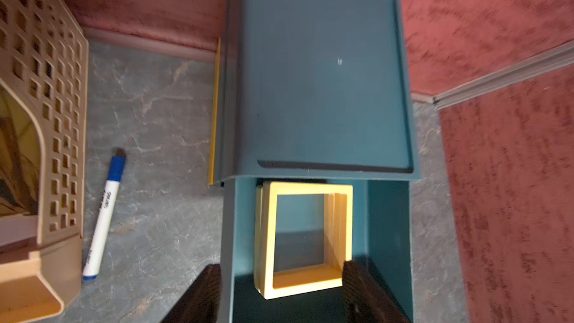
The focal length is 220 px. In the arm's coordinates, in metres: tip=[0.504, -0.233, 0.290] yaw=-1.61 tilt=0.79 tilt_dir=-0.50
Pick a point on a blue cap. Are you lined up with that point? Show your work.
Blue cap: at (117, 164)
Where the gripper would land if it went straight down: (211, 222)
Error right in the picture ~ -0.129 m
Error up in the picture ~ 0.076 m
Picture right, in the arm's axes = (cos(yaw), sin(yaw)) = (cos(-1.61), sin(-1.61)) = (-0.039, -0.999)
Picture up, in the arm's axes = (-sin(yaw), cos(yaw)) = (0.999, -0.039)
Move = error right * picture right + error up * picture up = -0.129 * (-0.039, -0.999) + 0.076 * (0.999, -0.039) = (0.081, 0.126) m
Target = tip + move = (0.504, -0.233) + (0.081, 0.126) = (0.585, -0.107) m
Distance to move = sqrt(0.081**2 + 0.126**2) = 0.150 m
Lined up (within 0.02 m)? 0.150 >= 0.02, so no
